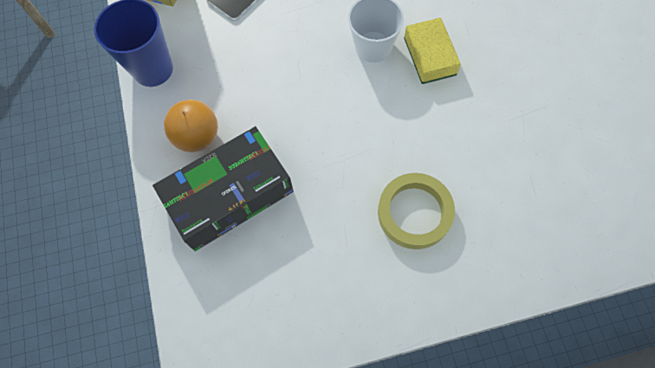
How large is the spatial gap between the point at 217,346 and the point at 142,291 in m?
0.750

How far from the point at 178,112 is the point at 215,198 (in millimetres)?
139

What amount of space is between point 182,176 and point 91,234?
0.838 metres

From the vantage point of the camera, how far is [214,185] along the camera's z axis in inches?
29.61

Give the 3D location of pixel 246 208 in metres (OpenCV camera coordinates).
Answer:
(-0.111, 0.033, 0.756)

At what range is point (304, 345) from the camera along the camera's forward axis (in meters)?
0.734

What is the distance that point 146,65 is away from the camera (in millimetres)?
811

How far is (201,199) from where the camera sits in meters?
0.746

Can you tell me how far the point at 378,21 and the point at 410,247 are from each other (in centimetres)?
36.6

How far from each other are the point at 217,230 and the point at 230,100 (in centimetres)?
22.1

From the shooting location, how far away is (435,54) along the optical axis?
0.847 m

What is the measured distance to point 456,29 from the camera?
901 mm

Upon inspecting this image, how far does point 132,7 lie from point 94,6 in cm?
105.6

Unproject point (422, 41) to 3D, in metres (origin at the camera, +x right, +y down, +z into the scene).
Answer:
(0.147, -0.221, 0.855)

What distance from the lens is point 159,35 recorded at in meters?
0.789

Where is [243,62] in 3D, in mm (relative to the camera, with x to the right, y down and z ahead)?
(-136, -195, 889)

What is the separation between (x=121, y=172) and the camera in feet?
5.004

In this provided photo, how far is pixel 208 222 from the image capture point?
0.734 metres
